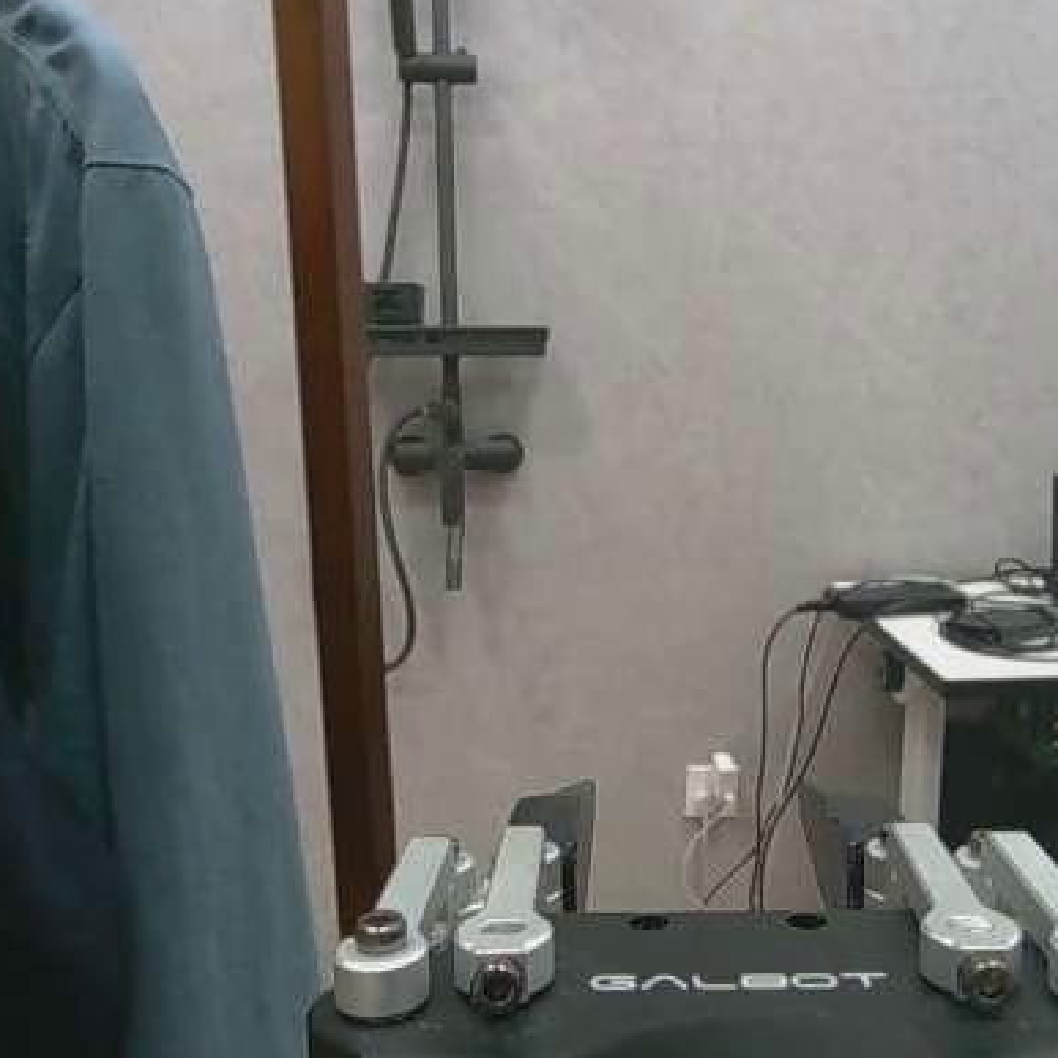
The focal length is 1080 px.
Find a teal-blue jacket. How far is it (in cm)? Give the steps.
Location: (124, 613)
Edges: (34, 595), (256, 551)
Apparent span = sqrt((256 - 34)**2 + (595 - 551)**2) = 226 px
True span ~ 7.3 cm
Distance from the camera = focal length * true span / apparent span = 1080 * 7.3 / 226 = 34.9 cm
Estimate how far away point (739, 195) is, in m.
1.57
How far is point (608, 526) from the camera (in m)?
1.65
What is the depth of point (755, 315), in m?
1.60
